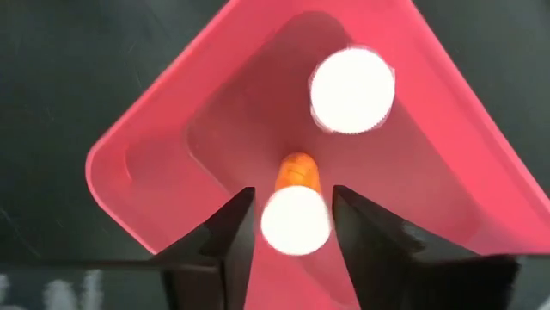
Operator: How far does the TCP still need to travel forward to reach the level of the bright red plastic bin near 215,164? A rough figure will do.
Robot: 6 cm
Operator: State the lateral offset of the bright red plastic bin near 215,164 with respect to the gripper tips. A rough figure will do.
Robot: left by 5 cm
